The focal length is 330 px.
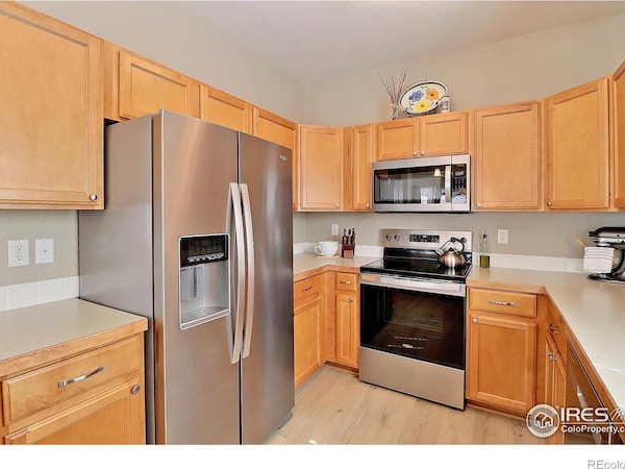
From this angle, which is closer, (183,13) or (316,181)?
(183,13)

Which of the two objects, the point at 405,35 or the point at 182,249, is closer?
the point at 182,249

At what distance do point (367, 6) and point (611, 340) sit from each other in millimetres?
2244

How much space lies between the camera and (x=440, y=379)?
2222 mm

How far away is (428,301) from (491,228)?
0.89 meters

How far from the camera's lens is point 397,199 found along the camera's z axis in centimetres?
260

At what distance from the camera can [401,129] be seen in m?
2.61

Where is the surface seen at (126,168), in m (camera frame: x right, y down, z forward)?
(-0.81, -0.29, 1.44)

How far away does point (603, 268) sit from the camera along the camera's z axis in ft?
6.34

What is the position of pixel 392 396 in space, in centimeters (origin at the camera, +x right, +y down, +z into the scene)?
(58, 117, 235)

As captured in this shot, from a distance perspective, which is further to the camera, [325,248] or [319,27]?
[325,248]

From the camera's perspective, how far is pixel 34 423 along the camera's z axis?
1.08 metres

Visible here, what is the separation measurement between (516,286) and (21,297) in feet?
8.58

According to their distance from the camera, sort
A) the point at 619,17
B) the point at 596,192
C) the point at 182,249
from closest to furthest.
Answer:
the point at 182,249 → the point at 596,192 → the point at 619,17

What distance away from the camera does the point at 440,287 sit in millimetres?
2189

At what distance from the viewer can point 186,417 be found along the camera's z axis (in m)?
1.42

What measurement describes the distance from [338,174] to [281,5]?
1304 mm

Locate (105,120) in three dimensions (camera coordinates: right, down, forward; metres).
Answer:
(-0.97, -0.53, 1.56)

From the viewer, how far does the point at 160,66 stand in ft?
5.71

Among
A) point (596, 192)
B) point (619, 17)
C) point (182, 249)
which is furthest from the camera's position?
point (619, 17)

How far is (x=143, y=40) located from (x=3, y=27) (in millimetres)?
912

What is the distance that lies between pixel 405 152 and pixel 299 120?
134 cm

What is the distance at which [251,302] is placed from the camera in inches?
66.4
